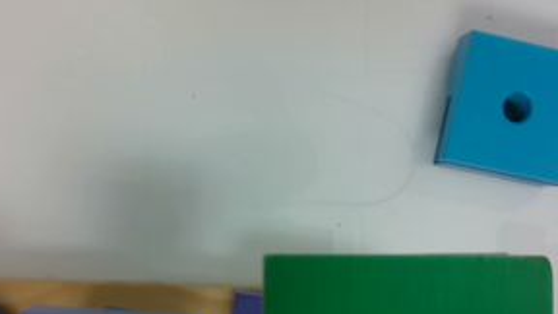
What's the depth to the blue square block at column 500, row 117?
Approx. 325 millimetres
